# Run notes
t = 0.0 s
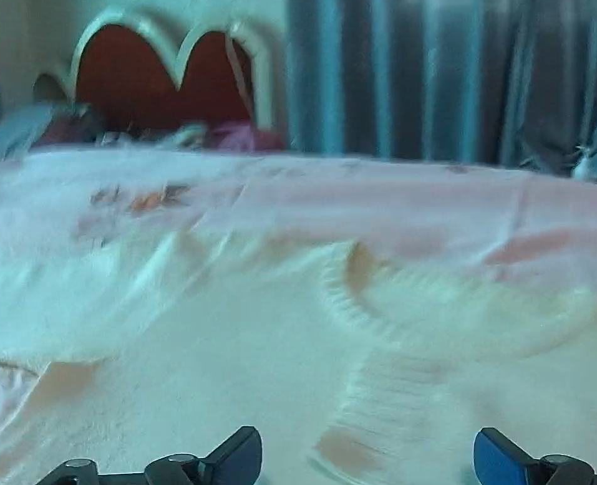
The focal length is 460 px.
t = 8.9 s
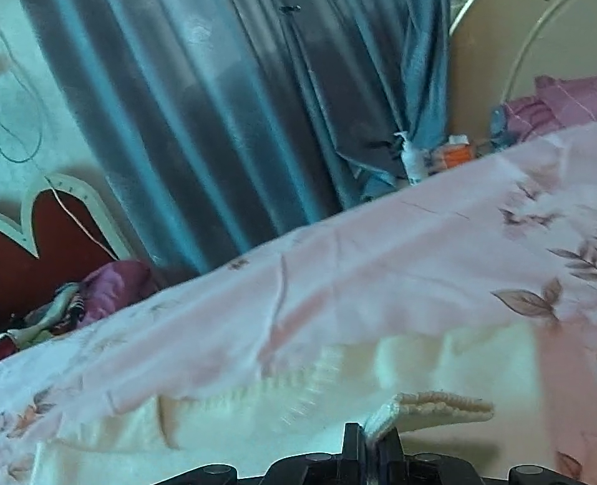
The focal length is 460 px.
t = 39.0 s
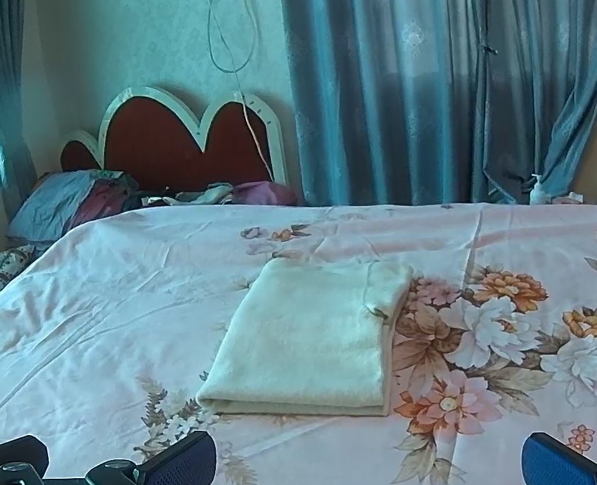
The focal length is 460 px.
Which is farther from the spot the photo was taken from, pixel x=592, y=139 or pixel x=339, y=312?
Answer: pixel x=592, y=139
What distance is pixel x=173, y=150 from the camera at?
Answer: around 2.270 m
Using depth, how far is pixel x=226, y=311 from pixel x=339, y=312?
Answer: around 0.186 m
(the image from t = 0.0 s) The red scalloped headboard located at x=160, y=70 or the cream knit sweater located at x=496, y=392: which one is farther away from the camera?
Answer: the red scalloped headboard
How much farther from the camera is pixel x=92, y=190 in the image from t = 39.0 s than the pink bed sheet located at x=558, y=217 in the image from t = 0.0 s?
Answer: 1.718 m
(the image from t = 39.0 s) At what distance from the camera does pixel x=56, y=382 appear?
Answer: around 0.530 m
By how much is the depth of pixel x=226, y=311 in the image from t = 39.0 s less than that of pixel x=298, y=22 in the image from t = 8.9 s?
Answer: 0.732 m
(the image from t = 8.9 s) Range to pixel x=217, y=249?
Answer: around 1.675 m
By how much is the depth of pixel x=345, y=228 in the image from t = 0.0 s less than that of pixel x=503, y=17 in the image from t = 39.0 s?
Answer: 1.194 m
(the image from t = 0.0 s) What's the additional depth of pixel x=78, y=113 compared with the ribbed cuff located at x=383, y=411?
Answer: around 1.615 m
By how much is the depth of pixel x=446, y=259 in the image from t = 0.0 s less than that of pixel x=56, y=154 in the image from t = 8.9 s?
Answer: 1.313 m
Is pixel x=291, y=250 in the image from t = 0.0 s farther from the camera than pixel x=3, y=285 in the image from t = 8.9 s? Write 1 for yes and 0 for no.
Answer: 0
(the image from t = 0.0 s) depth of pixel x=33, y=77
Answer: around 2.144 m
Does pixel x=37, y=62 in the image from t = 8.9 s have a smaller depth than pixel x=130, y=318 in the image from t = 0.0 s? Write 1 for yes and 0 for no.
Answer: 0
